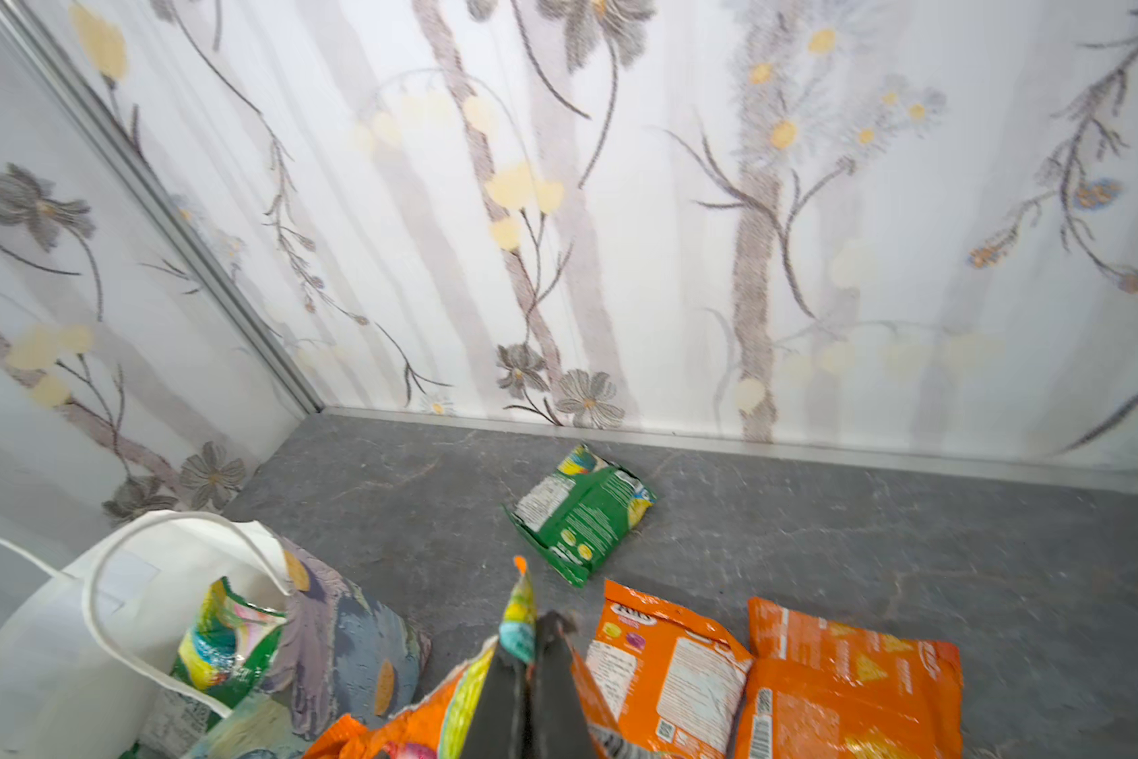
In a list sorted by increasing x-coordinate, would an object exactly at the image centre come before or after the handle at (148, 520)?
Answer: after
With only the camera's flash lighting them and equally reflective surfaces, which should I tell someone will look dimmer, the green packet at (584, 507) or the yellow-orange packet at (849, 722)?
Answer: the green packet
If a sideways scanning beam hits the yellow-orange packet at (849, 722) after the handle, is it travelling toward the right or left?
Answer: right
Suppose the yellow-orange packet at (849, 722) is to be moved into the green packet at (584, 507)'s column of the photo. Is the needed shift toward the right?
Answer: no
